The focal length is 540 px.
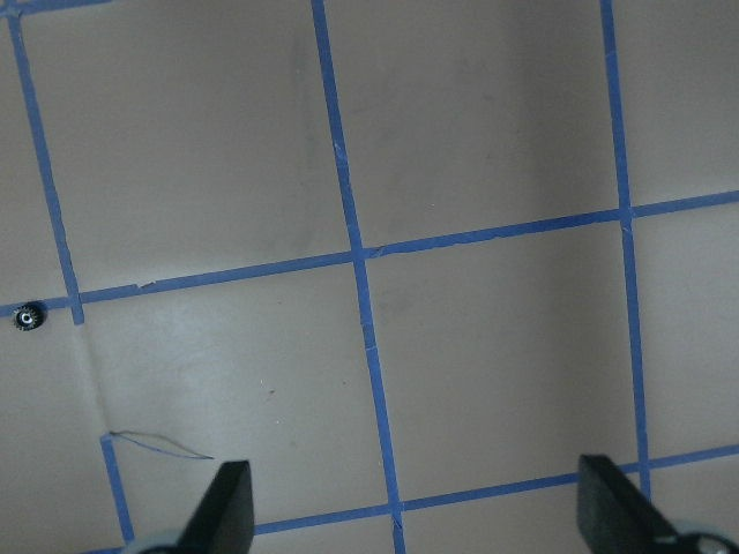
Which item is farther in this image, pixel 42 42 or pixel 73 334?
pixel 73 334

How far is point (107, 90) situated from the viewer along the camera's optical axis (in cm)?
42.9

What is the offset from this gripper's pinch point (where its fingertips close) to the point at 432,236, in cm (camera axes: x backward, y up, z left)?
(-30.3, 9.5, -4.1)

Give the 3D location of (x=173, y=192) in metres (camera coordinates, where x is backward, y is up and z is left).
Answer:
(-0.446, 0.072, 0.164)

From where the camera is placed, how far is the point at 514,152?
45.5cm

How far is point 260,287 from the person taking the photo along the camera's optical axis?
46.3cm

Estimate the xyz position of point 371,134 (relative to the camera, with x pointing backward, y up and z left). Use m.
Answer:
(-0.446, 0.120, 0.000)

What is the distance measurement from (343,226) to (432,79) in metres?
0.14

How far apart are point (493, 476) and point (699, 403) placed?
204 mm

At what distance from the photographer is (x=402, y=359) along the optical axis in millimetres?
479

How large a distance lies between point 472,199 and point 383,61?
135 millimetres

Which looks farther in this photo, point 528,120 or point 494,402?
point 494,402

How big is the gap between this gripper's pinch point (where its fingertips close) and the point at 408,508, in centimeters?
37.8

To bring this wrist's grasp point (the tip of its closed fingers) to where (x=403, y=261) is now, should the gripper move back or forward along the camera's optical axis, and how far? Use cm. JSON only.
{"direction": "forward", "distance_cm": 30.5}

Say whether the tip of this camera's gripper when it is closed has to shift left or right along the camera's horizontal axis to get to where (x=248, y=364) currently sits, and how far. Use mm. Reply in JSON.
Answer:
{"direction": "left", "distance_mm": 120}

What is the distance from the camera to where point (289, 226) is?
1.494ft

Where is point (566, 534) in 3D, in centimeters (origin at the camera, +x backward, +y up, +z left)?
(-51.6, -24.7, -18.8)

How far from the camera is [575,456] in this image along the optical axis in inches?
19.80

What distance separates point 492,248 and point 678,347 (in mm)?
199

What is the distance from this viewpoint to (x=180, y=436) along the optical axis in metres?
0.48

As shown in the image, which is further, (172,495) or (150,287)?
(172,495)

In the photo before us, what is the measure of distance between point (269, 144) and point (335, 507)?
1.092 ft

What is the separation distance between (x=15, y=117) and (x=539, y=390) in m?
0.50

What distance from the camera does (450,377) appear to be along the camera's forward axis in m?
0.48

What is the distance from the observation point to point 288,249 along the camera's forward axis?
18.06 inches
